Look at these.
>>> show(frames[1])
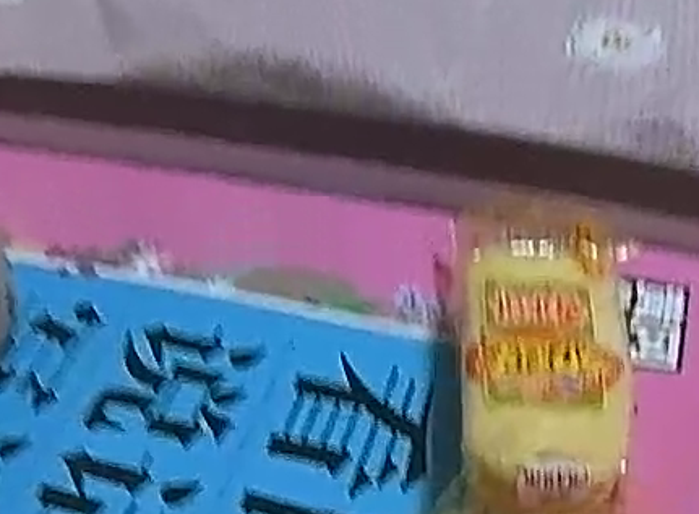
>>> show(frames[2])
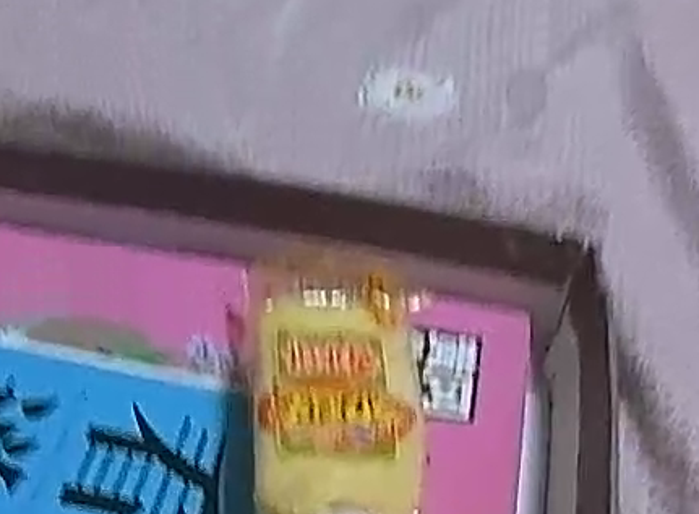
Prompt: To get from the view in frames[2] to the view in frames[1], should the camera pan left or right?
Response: left

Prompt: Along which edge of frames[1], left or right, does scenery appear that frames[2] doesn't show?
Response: left

